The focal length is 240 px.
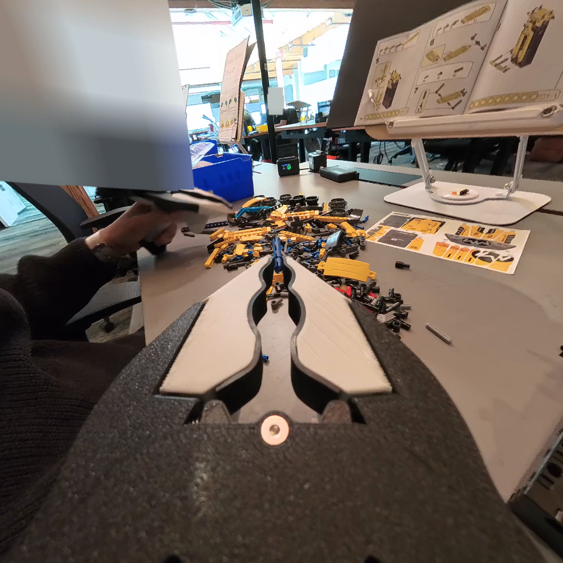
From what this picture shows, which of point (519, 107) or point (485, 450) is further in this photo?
point (519, 107)

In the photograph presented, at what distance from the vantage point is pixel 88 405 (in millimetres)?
226

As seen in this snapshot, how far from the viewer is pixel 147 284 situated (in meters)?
0.35

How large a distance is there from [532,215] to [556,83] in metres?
0.18

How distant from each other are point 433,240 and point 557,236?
0.14m

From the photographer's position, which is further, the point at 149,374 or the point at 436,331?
the point at 436,331

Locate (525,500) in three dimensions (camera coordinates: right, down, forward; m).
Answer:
(0.112, 0.101, 0.108)

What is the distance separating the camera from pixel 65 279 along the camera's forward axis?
0.37 m

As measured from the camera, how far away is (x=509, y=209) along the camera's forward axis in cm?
38.2

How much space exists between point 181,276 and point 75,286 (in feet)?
0.61

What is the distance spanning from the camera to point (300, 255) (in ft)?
1.13

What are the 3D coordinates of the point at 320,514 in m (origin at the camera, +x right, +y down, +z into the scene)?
(0.007, 0.040, 0.041)

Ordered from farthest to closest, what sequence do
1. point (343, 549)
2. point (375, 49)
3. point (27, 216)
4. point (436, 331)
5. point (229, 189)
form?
1. point (27, 216)
2. point (229, 189)
3. point (375, 49)
4. point (436, 331)
5. point (343, 549)

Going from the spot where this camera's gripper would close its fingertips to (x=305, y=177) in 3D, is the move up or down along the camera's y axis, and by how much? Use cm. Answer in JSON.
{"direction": "up", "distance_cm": 32.9}

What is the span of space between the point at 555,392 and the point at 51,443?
1.226 feet

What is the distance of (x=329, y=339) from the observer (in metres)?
0.08

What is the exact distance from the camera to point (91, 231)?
1167mm

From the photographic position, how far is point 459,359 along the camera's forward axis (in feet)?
0.62

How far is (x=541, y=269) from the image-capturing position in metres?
0.26

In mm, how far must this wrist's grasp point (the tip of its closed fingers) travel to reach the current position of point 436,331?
160

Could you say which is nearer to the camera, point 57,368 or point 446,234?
point 57,368

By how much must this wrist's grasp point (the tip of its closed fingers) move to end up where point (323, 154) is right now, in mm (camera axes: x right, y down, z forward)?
(143, -415, 645)

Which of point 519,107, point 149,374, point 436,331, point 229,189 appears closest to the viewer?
point 149,374

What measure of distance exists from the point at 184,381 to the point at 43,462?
0.22 m

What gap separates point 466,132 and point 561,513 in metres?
0.41

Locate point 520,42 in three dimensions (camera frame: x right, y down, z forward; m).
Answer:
(0.280, -0.280, 0.277)

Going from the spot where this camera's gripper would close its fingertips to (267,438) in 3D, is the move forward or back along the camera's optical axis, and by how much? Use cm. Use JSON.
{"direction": "back", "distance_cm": 10.1}
